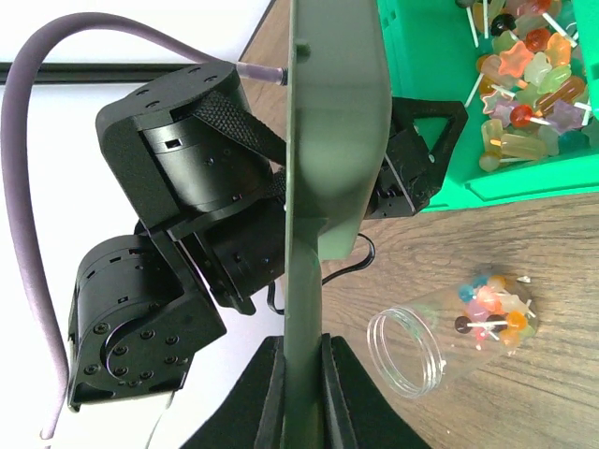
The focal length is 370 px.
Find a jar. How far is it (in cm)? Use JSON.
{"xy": [433, 339], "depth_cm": 24.8}
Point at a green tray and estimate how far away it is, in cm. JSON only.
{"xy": [431, 51], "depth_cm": 26.2}
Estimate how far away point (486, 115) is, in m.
0.276
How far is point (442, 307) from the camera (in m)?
0.273
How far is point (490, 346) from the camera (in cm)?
27.8
